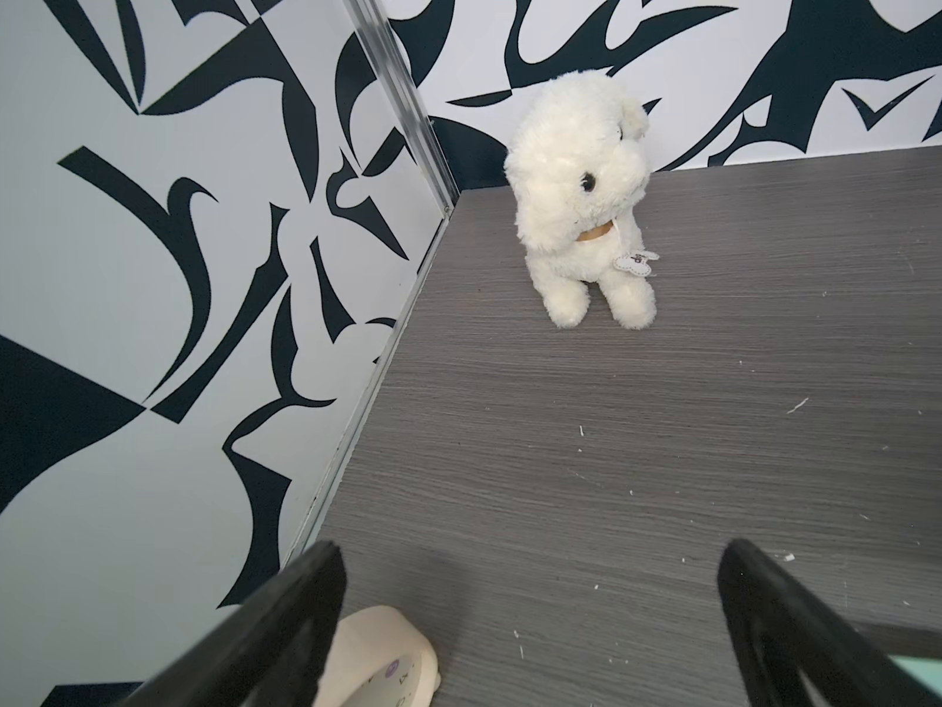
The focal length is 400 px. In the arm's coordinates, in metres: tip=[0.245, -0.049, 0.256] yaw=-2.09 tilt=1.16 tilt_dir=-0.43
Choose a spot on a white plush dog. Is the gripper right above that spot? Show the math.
White plush dog: pixel (577, 170)
Going straight down, the gripper lands at: (600, 639)
Gap right in the picture ≈ 0.030 m (measured parallel to the ground, though from here the point appears left of the landing spot)
Gap up in the picture ≈ 0.258 m
Picture right, in the arm's axes = (cos(yaw), sin(yaw)) = (cos(-2.09), sin(-2.09)) = (-0.496, -0.868)
Picture up, in the arm's axes = (-sin(yaw), cos(yaw)) = (0.868, -0.496)
Move = gap right * picture right + gap up * picture up = 0.030 * (-0.496, -0.868) + 0.258 * (0.868, -0.496) = (0.209, -0.154) m
Goal = tip + move = (0.245, -0.049) + (0.209, -0.154) = (0.454, -0.203) m
Distance to move = sqrt(0.209^2 + (-0.154)^2) = 0.260 m
Lined up (within 0.02 m)? 0.260 >= 0.02, so no
